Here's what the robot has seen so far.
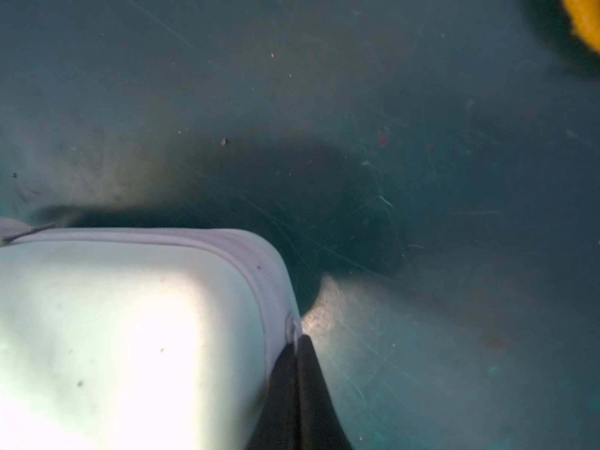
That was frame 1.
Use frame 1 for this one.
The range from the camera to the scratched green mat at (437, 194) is 10.5 centimeters.
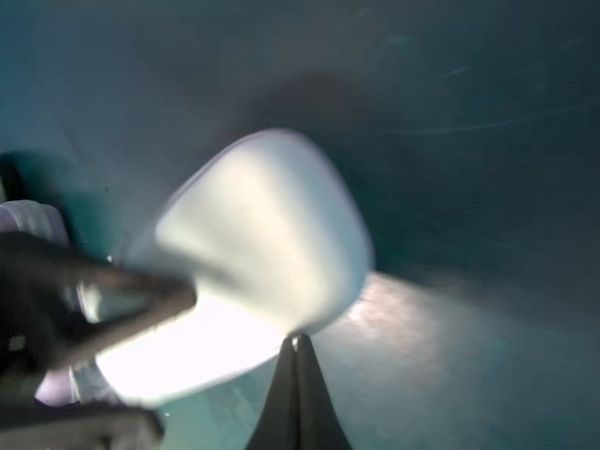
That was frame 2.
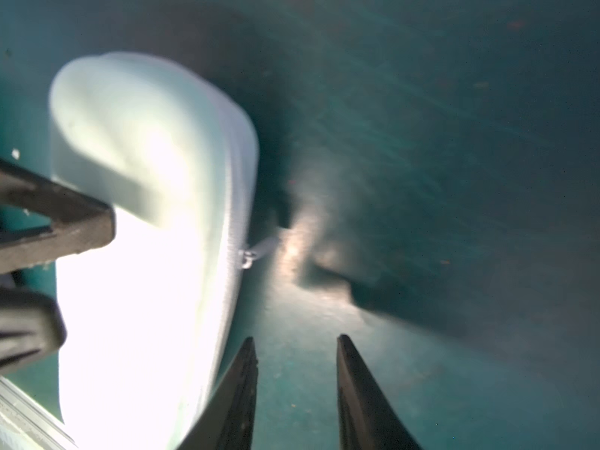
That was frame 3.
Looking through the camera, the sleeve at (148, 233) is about 9.1 centimeters away.
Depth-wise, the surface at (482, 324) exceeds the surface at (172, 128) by 2.3 centimeters.
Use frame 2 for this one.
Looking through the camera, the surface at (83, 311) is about 11.2 centimeters away.
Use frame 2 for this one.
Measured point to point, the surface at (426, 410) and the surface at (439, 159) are 10.9 centimeters apart.
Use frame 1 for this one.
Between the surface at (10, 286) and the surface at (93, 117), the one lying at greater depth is the surface at (93, 117).
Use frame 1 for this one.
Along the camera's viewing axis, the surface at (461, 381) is 12.1 centimeters out.
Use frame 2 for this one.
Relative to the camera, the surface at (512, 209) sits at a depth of 9.2 centimeters.
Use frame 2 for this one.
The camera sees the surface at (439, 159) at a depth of 9.6 centimeters.
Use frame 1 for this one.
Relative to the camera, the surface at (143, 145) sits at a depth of 12.4 centimeters.
